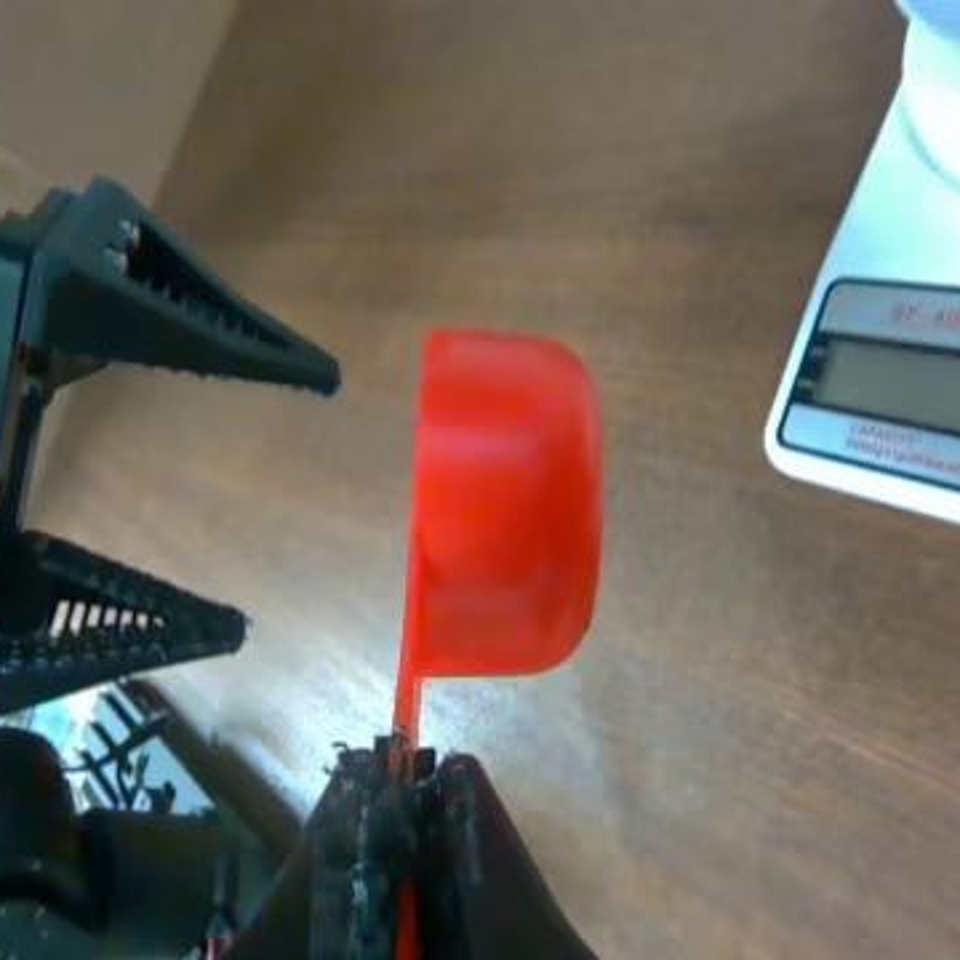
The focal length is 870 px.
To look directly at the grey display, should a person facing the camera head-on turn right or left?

left

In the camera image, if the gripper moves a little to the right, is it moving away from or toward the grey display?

toward

